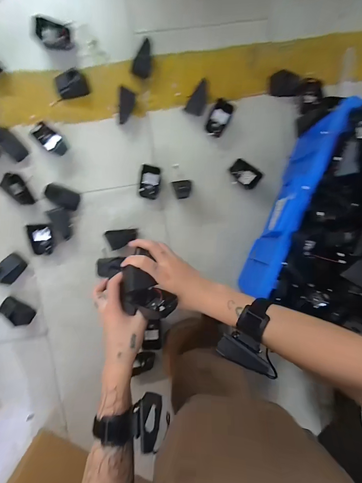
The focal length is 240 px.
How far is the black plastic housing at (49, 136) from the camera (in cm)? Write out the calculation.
Endpoints: (35, 126), (65, 153)
True size ≈ 8.4 cm
Apparent size = sqrt((65 - 35)^2 + (153 - 126)^2) = 40 px
Distance = focal length * true size / apparent size = 240 * 8.4 / 40 = 50.4 cm
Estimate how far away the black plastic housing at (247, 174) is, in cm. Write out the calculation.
Endpoints: (232, 164), (257, 183)
True size ≈ 6.9 cm
Apparent size = sqrt((257 - 232)^2 + (183 - 164)^2) = 31 px
Distance = focal length * true size / apparent size = 240 * 6.9 / 31 = 53.4 cm
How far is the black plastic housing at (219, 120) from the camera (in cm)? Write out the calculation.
Endpoints: (228, 101), (210, 135)
True size ≈ 8.0 cm
Apparent size = sqrt((228 - 210)^2 + (135 - 101)^2) = 38 px
Distance = focal length * true size / apparent size = 240 * 8.0 / 38 = 50.5 cm
